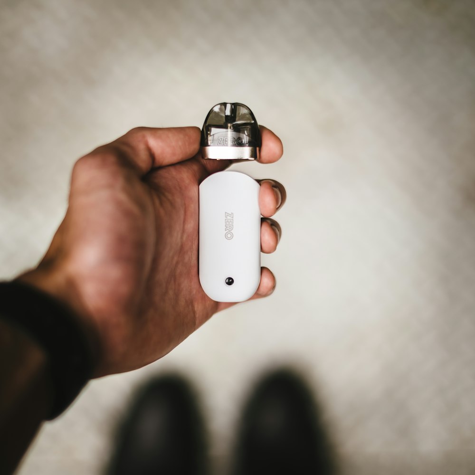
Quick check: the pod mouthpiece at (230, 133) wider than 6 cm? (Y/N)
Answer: N
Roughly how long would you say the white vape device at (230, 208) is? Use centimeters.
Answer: 9.9
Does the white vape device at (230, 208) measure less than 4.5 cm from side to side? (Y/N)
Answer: Y
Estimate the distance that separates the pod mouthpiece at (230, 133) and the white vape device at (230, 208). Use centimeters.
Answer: 3.7
